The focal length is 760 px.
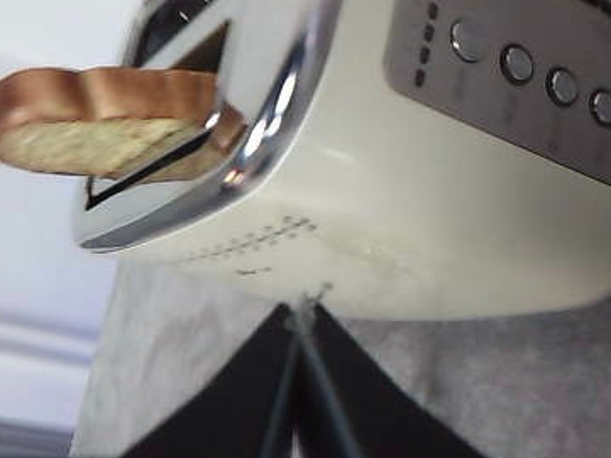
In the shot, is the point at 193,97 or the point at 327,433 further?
the point at 193,97

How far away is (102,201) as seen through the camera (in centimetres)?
33.8

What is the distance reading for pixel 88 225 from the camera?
34.7 cm

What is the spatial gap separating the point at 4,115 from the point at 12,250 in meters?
1.159

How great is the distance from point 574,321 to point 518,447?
0.060m

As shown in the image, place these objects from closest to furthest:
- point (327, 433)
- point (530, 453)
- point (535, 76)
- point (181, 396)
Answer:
1. point (327, 433)
2. point (535, 76)
3. point (530, 453)
4. point (181, 396)

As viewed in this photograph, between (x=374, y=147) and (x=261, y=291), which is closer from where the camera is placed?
(x=374, y=147)

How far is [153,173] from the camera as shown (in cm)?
28.5

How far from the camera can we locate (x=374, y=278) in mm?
291

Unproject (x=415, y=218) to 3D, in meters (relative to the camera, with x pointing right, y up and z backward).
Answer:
(0.036, 0.003, -0.247)

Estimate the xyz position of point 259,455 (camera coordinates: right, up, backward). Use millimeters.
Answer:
(-5, -25, -85)

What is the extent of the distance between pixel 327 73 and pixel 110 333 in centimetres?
78.3

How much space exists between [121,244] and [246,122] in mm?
113

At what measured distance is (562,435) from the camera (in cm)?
32.2

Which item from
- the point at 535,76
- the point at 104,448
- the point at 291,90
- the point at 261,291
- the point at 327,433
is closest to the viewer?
the point at 327,433

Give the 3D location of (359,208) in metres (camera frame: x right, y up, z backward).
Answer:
(0.017, 0.006, -0.242)

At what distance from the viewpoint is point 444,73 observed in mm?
230

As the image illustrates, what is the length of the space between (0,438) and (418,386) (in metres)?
1.163

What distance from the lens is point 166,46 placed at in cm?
34.2

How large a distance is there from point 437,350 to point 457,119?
19.9 cm

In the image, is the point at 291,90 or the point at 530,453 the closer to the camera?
the point at 291,90

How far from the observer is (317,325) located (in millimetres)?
119

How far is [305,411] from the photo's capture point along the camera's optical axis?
11.8cm
